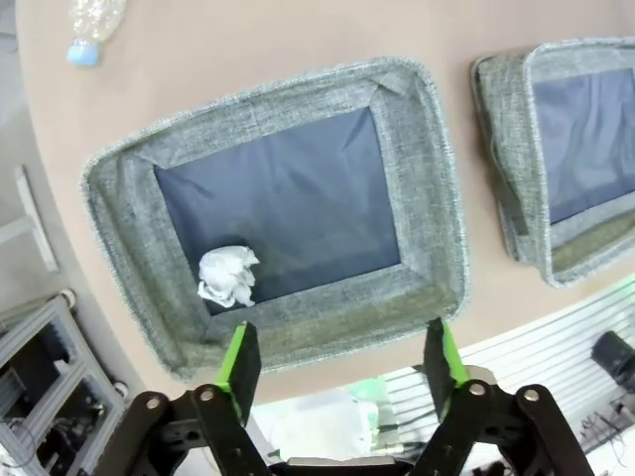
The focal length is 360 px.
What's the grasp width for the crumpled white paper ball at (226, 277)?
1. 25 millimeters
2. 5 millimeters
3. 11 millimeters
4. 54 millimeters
4
